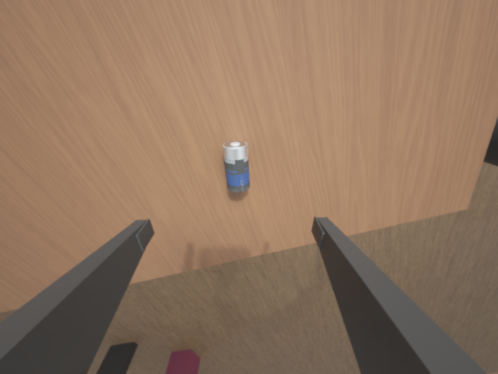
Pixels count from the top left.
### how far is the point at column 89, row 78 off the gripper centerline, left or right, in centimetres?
It's 13.8 centimetres to the left.

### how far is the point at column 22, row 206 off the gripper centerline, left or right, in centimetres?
It's 28.5 centimetres to the left.

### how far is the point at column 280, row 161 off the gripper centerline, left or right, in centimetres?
It's 4.7 centimetres to the right.

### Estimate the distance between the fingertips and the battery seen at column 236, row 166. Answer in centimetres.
It's 8.9 centimetres.

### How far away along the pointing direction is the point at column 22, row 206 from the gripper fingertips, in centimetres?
Still 11.6 centimetres.

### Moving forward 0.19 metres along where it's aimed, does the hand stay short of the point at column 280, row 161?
No

